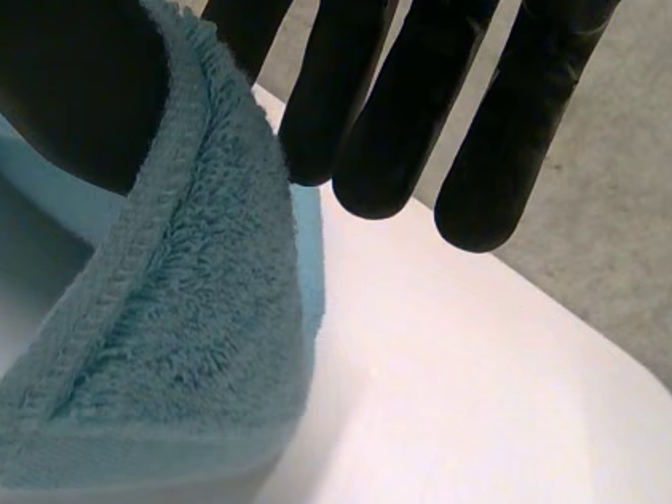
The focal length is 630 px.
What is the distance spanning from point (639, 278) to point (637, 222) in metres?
0.057

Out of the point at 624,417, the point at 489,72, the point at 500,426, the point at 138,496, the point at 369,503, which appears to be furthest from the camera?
the point at 489,72

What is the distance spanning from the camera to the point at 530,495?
0.340 m

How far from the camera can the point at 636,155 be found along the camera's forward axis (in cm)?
61.8

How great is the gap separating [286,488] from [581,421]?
0.293m

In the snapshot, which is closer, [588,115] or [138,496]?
[138,496]

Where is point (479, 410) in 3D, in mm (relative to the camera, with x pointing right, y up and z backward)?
(83, -93, -379)

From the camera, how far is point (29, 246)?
9.81 inches

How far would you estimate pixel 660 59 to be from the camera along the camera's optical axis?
58.8 centimetres

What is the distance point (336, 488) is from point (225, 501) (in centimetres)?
5.4

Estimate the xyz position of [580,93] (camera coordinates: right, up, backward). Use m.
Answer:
(0.231, 0.152, -0.614)

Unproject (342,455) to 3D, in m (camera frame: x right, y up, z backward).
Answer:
(0.002, -0.087, -0.273)

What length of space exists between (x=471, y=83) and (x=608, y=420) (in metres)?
0.333

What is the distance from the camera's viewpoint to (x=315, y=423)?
280 millimetres

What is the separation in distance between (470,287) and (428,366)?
0.180 m

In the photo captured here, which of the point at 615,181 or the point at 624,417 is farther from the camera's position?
the point at 615,181

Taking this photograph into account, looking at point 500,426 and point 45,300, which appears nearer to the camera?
point 45,300

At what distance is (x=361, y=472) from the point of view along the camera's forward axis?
273mm

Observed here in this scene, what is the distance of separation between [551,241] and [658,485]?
26.9cm

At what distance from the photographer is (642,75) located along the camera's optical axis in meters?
0.596

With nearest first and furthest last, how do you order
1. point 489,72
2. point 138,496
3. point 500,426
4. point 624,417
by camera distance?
point 138,496
point 500,426
point 624,417
point 489,72

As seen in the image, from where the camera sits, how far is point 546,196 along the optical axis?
0.650m

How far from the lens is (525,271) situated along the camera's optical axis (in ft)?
2.214
